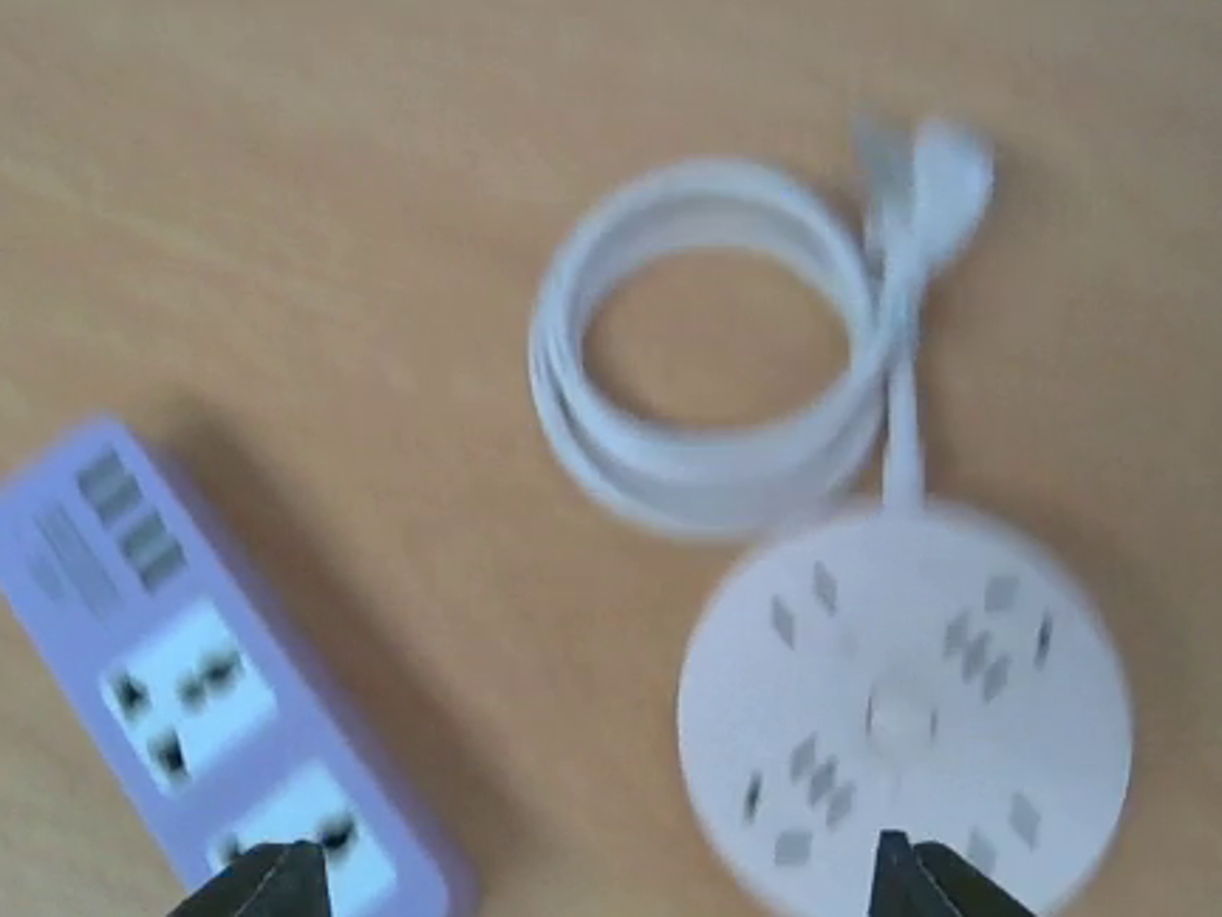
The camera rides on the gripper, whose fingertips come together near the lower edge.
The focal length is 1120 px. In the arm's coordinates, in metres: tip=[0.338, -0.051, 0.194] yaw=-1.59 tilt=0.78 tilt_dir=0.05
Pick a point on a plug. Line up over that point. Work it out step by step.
Plug: at (219, 720)
Spot straight below the gripper: (646, 892)
Offset right in the picture ≈ -0.101 m
Offset up in the picture ≈ 0.038 m
Picture right, in the arm's axes = (cos(yaw), sin(yaw)) = (cos(-1.59), sin(-1.59)) = (-0.019, -1.000)
Picture up, in the arm's axes = (-sin(yaw), cos(yaw)) = (1.000, -0.019)
Move = offset right · picture right + offset up · picture up = -0.101 · (-0.019, -1.000) + 0.038 · (1.000, -0.019) = (0.040, 0.100) m
Target = tip + move = (0.338, -0.051) + (0.040, 0.100) = (0.378, 0.049) m
Distance to move = √(0.040² + 0.100²) = 0.108 m
Lined up already (within 0.02 m)? 0.108 ≥ 0.02, so no
